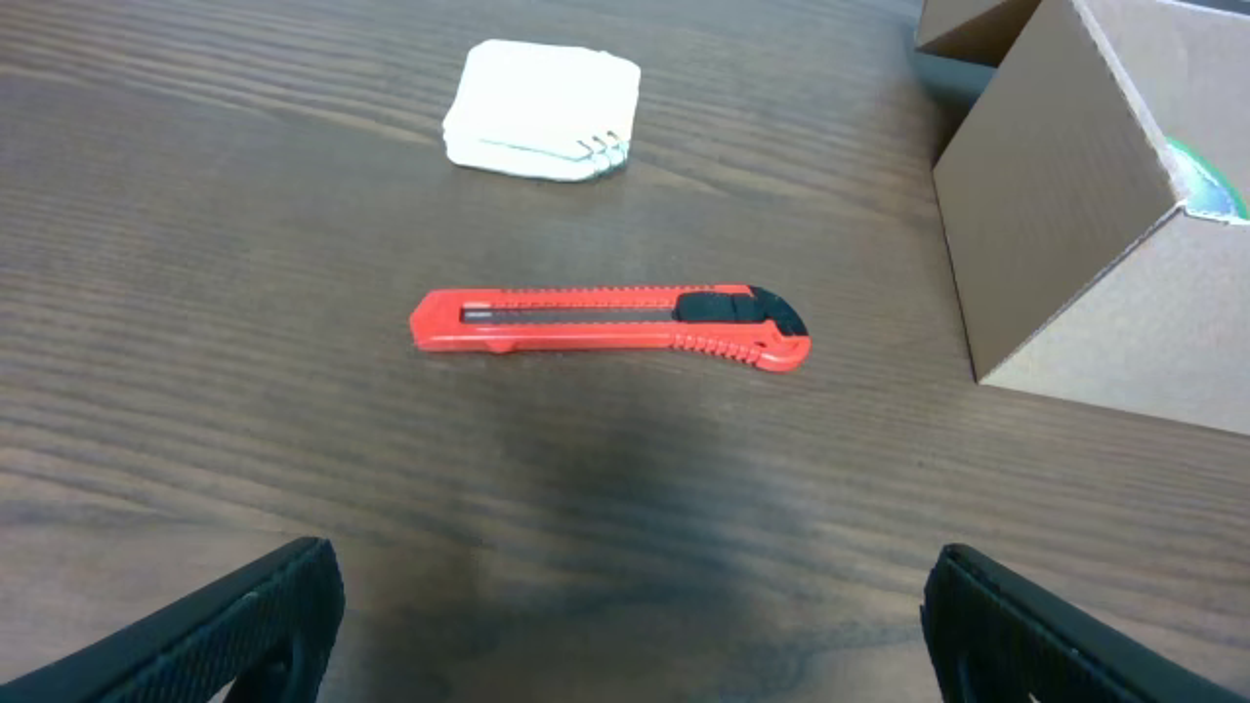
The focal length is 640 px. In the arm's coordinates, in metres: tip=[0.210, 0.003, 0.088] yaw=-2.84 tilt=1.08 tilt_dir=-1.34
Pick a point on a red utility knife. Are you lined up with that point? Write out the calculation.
Red utility knife: pixel (727, 321)
Where the gripper would land if lowered vertically: (578, 678)
Offset right in the image ≈ 0.048 m
Offset up in the image ≈ 0.121 m
Image right, in the arm's axes = (cos(yaw), sin(yaw)) = (cos(-2.84), sin(-2.84)) = (-0.955, -0.297)
Image up, in the arm's axes = (-sin(yaw), cos(yaw)) = (0.297, -0.955)
Move = offset right × image right + offset up × image up = 0.048 × (-0.955, -0.297) + 0.121 × (0.297, -0.955) = (-0.010, -0.130) m
Target = tip + move = (0.210, 0.003) + (-0.010, -0.130) = (0.200, -0.127) m
Length of the move = √((-0.010)² + (-0.130)²) = 0.130 m
Lined up (within 0.02 m)? 0.130 ≥ 0.02, so no
